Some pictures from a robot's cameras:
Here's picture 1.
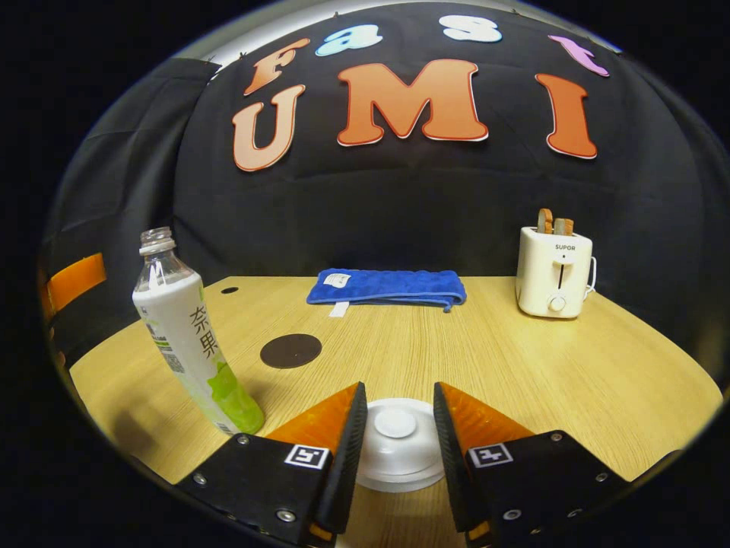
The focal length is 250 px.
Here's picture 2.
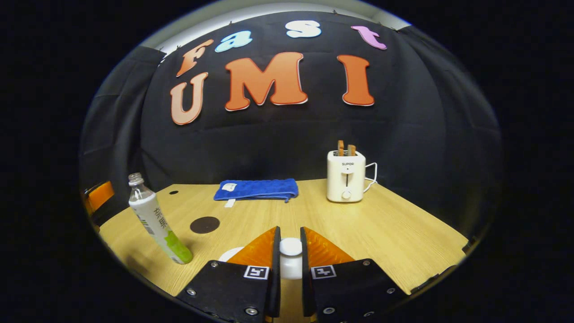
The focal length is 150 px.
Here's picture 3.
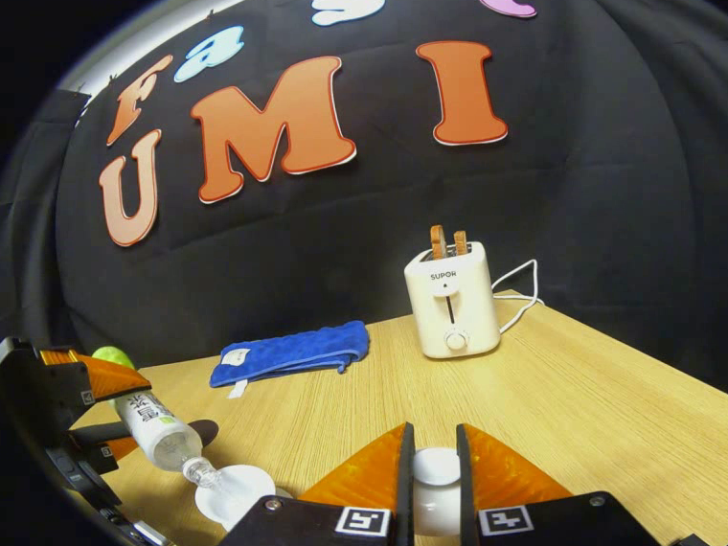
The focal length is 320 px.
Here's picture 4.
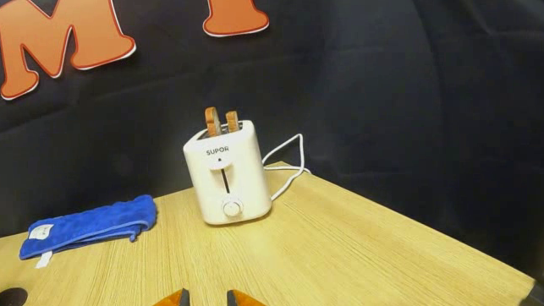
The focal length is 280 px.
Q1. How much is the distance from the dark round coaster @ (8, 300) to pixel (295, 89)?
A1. Just about 82.7 centimeters.

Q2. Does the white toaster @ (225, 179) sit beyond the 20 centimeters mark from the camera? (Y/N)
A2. Y

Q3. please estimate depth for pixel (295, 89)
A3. 70.1 centimeters, roughly.

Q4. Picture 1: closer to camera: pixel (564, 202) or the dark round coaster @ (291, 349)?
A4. That's the dark round coaster @ (291, 349).

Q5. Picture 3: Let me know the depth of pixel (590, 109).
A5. 45.7 centimeters, roughly.

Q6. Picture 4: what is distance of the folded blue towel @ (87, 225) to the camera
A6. Approximately 45.8 centimeters.

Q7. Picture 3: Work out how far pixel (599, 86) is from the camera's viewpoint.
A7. About 41.4 centimeters from the camera.

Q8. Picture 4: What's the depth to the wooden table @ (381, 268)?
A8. 26.1 centimeters from the camera.

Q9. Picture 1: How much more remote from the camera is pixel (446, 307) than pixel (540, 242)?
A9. It's 10.6 centimeters deeper.

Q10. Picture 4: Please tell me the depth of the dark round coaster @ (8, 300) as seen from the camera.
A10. Close to 21.4 centimeters.

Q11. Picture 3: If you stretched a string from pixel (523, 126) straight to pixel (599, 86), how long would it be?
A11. Around 23.6 centimeters, point to point.

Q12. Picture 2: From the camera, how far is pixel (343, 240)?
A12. Pixel (343, 240) sits about 24.9 centimeters away.

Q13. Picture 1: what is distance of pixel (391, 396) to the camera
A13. Its depth is about 22.2 centimeters.

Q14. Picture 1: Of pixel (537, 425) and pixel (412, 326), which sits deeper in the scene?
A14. Pixel (412, 326) is further.

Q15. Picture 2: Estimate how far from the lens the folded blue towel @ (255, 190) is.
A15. It's roughly 54.9 centimeters from the lens.

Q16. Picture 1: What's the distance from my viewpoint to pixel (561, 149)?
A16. 39.1 centimeters.

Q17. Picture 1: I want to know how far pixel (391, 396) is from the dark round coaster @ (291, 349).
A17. Just about 18.0 centimeters.

